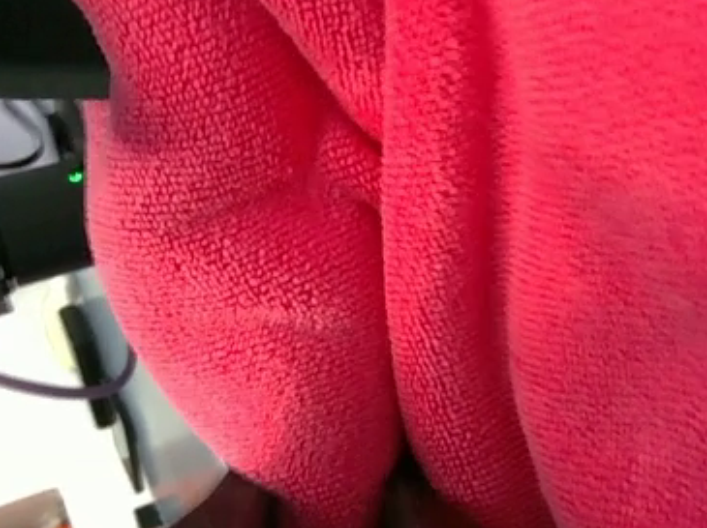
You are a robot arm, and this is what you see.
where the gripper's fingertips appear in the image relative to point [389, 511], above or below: Above.
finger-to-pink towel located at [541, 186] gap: 3 in.
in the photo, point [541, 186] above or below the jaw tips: Above.
